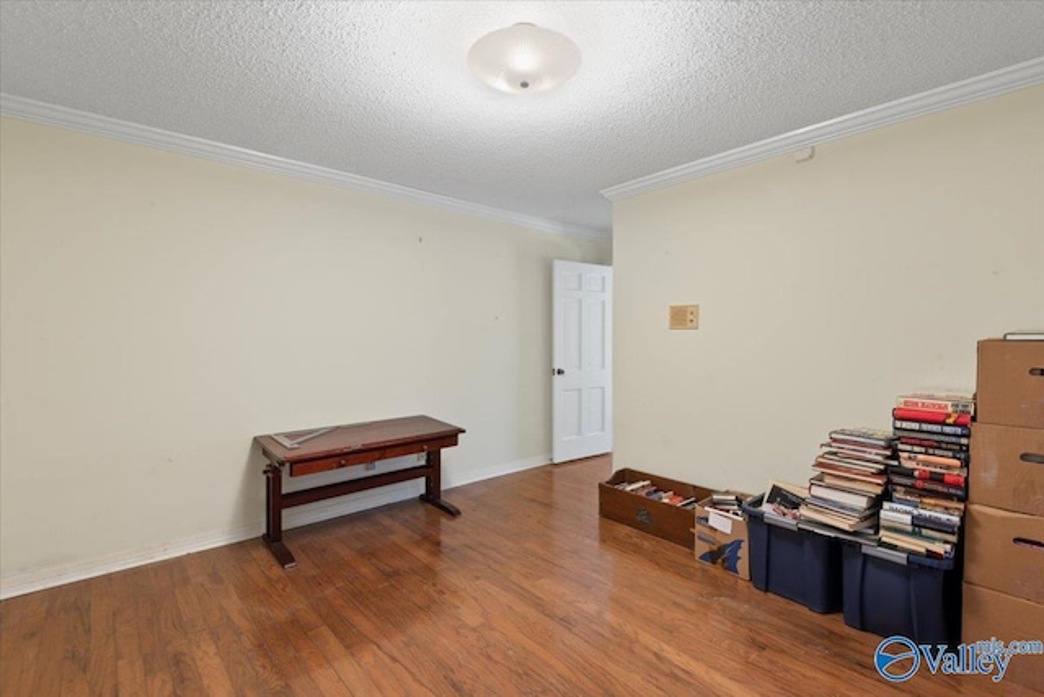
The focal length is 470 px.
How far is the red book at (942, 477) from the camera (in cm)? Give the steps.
Edges: (913, 474), (965, 481)
Real size: about 21.3 cm
Apparent size = sqrt((965 - 913)^2 + (481 - 474)^2) = 52 px
Distance from the camera = focal length * real size / apparent size = 470 * 21.3 / 52 = 192.5 cm
